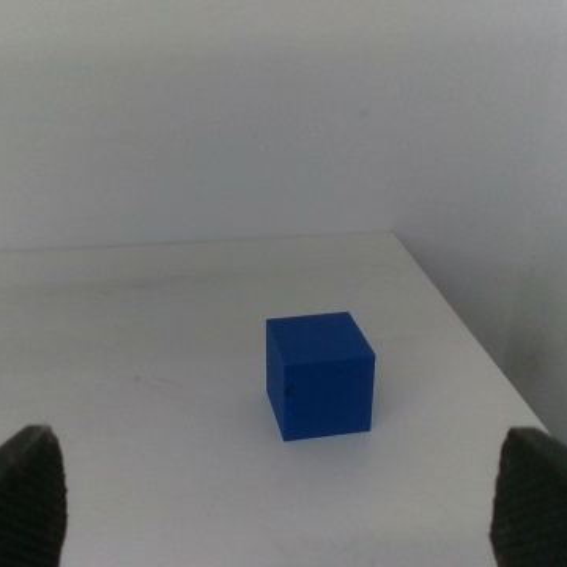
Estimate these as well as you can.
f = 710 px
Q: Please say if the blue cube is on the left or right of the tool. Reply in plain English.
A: Easy: right.
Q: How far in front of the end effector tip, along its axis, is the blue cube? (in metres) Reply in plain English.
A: Approximately 0.246 metres.
